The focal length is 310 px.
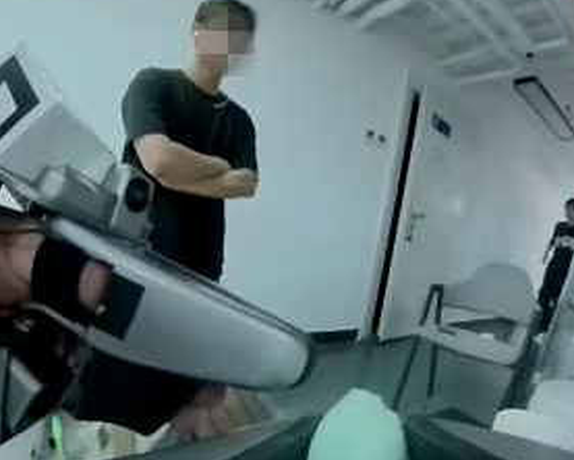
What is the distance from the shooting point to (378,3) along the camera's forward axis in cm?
181.9

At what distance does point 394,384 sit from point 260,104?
6.008 feet

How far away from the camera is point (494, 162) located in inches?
100.97

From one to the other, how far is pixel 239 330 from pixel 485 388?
213.4 cm

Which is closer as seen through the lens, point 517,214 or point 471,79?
point 471,79

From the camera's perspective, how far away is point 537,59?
1.931 metres

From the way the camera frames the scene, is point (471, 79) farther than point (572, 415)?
Yes

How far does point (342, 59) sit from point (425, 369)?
6.936 feet

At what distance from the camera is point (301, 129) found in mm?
1886

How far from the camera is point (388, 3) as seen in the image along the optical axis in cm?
164.9

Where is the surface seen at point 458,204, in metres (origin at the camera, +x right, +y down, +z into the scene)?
(1.459, -0.251, 2.427)

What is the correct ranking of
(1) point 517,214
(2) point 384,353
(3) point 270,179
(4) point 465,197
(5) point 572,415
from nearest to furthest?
(5) point 572,415
(3) point 270,179
(2) point 384,353
(4) point 465,197
(1) point 517,214

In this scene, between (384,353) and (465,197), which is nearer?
(384,353)

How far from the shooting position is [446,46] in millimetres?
2191

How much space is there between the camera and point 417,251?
7.565 ft

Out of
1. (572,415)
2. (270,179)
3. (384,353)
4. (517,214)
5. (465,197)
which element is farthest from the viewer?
(517,214)

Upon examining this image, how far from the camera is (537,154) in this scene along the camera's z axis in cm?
289.6

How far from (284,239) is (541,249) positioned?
349.4 centimetres

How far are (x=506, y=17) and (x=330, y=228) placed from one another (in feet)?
5.836

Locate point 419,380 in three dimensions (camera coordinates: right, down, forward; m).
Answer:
(0.774, 0.910, 1.635)

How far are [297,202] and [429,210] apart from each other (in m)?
1.116

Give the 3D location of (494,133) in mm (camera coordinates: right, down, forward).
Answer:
(1918, -979, 2528)

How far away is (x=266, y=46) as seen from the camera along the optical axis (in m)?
1.742
